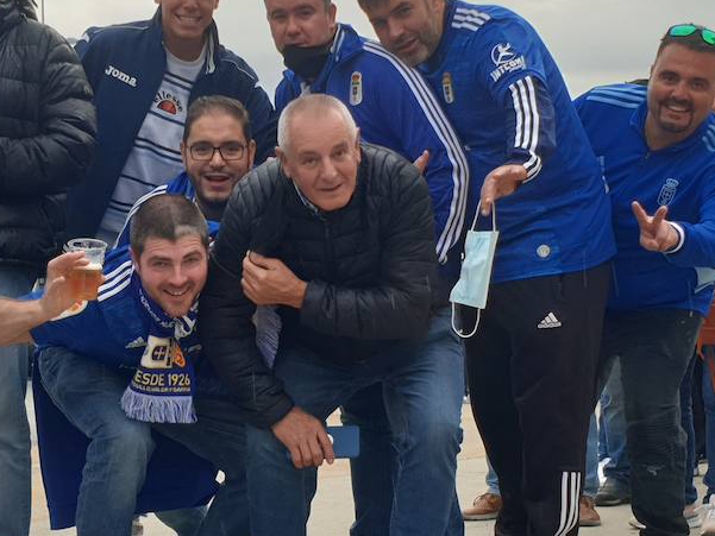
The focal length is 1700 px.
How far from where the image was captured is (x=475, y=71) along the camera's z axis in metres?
5.00

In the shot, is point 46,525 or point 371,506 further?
point 46,525

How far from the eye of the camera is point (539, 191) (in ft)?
16.2

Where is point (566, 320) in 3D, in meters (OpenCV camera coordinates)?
(0.59, 0.15, 4.89)

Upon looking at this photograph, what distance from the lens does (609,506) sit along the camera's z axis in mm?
7888

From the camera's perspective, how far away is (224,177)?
4860 mm

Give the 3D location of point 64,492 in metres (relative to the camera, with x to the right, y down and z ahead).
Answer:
(-0.86, 0.66, 4.97)

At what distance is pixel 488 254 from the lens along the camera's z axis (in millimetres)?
4698

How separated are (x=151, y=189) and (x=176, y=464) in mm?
872

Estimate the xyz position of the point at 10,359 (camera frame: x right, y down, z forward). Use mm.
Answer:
(-968, 256, 4692)

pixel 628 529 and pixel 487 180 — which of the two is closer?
pixel 487 180

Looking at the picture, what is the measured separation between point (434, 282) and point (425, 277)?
0.09 m

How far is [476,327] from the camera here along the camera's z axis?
193 inches

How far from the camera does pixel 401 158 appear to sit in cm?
460

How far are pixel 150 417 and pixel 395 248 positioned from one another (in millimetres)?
808

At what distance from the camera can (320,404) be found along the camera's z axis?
475 centimetres

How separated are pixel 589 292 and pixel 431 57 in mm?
834

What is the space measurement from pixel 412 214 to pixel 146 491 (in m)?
1.16

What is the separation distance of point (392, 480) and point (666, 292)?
3.27 ft

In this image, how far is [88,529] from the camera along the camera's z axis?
4652 millimetres
